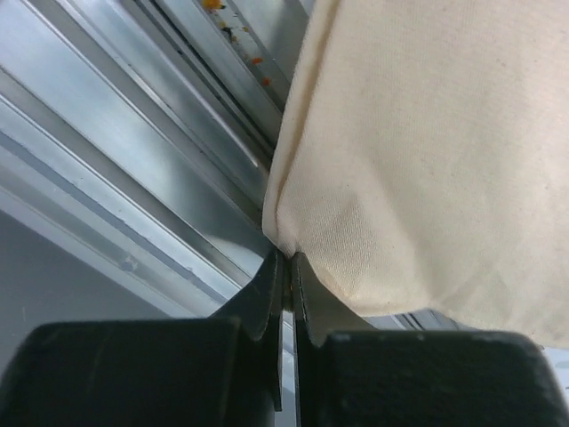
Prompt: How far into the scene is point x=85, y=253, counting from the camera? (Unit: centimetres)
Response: 14.6 centimetres.

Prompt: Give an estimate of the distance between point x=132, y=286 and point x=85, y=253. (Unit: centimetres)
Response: 2.5 centimetres.

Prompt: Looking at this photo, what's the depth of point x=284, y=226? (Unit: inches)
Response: 5.4 inches.

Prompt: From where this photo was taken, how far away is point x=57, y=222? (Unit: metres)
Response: 0.135 metres.

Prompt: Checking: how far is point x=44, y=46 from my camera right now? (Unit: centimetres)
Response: 9.7 centimetres.

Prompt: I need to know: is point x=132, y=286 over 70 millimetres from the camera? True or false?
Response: True.

